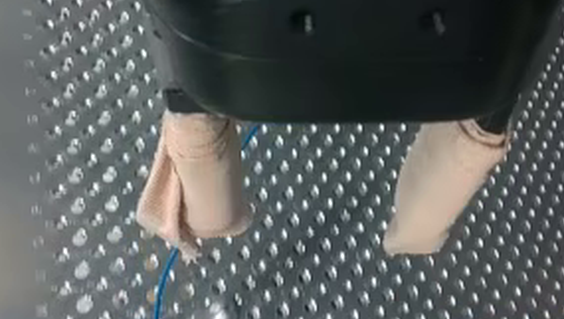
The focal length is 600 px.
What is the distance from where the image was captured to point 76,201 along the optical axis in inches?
14.72

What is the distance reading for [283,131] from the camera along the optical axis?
1.458 ft

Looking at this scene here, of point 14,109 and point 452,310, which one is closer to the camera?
point 14,109

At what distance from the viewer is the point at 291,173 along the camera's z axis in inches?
17.02

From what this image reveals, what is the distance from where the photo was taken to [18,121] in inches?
15.07

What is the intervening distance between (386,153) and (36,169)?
0.827 ft

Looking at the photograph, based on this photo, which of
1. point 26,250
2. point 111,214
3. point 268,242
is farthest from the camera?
point 268,242

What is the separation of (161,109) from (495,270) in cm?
27.6

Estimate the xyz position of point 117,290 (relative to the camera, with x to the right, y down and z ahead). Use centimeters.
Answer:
(-9.8, 7.8, 36.0)

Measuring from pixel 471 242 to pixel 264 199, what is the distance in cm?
16.7

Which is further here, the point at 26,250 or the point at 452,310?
the point at 452,310

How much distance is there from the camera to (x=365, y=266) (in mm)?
421

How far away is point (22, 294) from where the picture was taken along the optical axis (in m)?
0.342

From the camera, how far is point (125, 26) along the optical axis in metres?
0.437

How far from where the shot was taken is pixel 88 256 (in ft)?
1.188

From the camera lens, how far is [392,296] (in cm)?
41.9

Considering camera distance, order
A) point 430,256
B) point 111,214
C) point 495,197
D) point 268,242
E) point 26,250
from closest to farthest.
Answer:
point 26,250 < point 111,214 < point 268,242 < point 430,256 < point 495,197

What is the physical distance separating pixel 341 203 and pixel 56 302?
0.201m

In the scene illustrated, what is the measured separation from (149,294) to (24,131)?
0.129 meters

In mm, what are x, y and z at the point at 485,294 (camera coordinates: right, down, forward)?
(152, 100, 444)

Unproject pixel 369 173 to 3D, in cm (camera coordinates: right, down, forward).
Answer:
(6.6, 1.1, 45.5)

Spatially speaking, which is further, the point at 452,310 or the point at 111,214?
the point at 452,310

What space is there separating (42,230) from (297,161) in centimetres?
17.8
